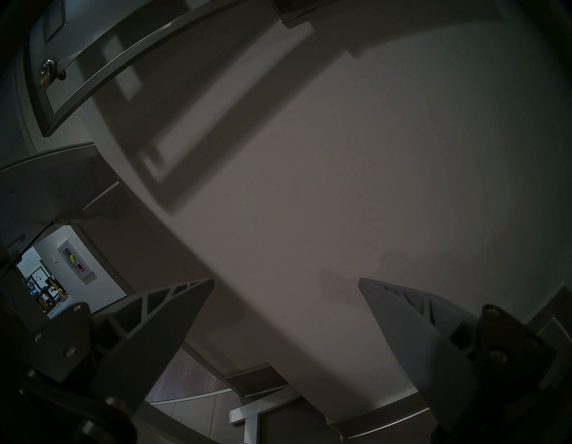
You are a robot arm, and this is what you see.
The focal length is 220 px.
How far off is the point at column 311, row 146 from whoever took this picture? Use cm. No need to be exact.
26 centimeters, roughly.
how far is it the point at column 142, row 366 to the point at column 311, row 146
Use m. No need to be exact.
0.26 meters
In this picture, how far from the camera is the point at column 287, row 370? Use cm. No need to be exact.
Somewhere near 43 centimeters.
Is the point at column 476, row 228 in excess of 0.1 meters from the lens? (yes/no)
yes
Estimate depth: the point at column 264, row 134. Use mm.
The camera is 257 millimeters from the point at column 264, row 134.
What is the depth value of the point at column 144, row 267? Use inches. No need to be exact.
About 25 inches from the camera.
